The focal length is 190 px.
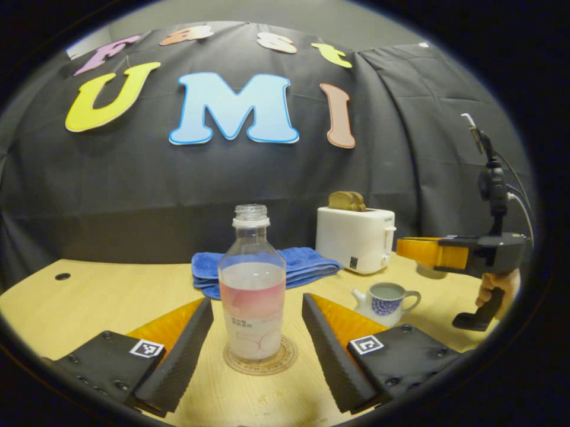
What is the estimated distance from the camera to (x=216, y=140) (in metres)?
0.46

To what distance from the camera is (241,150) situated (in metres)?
0.49

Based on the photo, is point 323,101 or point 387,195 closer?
point 323,101

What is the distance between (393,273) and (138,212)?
2.369 ft

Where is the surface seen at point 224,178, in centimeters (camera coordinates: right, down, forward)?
(-16.0, -10.8, 47.8)

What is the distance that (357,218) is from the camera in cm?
42.9

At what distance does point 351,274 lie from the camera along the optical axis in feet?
1.48

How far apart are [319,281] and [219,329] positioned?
26.7cm

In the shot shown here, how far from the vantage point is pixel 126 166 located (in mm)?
376

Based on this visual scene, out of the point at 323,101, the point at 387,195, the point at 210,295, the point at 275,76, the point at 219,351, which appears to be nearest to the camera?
the point at 219,351

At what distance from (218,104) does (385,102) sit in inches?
31.13

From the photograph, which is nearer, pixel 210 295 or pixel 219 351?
pixel 219 351

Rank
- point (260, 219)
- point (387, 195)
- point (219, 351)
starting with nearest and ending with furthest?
point (260, 219)
point (219, 351)
point (387, 195)

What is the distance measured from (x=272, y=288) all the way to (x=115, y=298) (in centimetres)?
35.9

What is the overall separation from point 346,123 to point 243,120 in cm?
39.0

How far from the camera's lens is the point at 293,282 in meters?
0.40

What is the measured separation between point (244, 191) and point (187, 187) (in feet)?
0.51

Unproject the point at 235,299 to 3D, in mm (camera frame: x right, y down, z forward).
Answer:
(-39, 81, 139)

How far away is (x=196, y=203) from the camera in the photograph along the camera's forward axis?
45.8cm

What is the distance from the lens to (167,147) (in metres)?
0.41

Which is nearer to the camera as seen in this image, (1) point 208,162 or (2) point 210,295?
(2) point 210,295

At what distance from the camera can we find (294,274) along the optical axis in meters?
0.40

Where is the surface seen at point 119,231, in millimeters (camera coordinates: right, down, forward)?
(-461, 57, 383)
